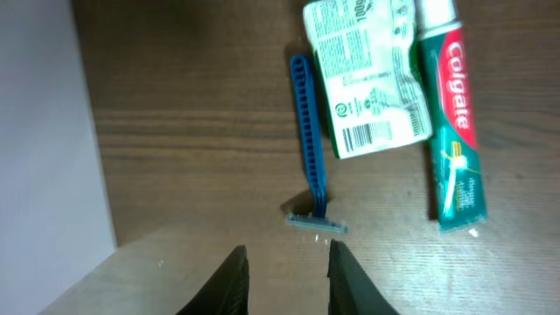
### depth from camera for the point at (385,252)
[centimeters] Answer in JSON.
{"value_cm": 20.3}

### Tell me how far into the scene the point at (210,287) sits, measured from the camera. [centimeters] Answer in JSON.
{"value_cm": 6.6}

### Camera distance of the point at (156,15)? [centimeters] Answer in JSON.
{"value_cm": 18.6}

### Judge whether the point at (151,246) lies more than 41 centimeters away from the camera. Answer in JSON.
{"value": false}

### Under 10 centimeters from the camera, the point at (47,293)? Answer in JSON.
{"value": false}

